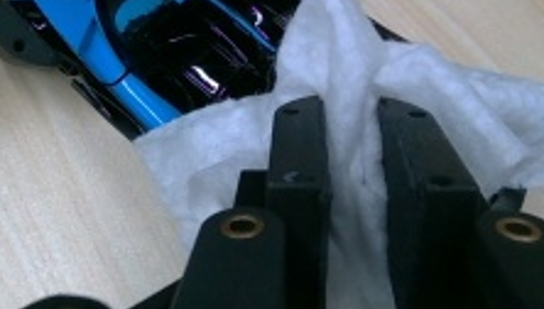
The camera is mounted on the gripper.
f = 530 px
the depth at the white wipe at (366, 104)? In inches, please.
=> 4.0 in
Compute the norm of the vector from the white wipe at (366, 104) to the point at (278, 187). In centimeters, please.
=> 3.5 cm
